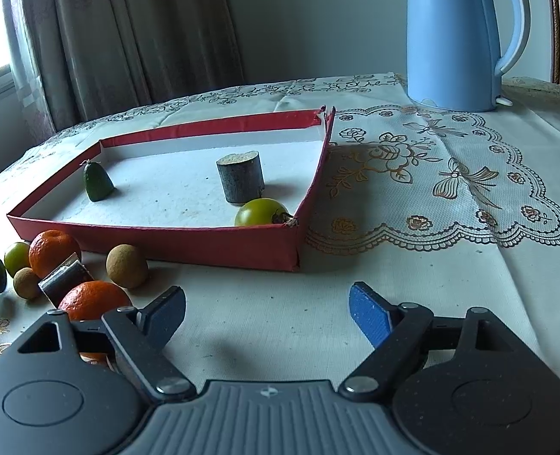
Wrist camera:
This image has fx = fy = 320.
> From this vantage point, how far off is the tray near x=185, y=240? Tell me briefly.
18.4 cm, roughly.
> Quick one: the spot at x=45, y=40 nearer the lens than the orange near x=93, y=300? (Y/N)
N
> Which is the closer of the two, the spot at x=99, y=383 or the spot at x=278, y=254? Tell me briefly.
That's the spot at x=99, y=383.
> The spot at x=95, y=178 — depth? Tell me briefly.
It's roughly 29.3 cm from the lens.
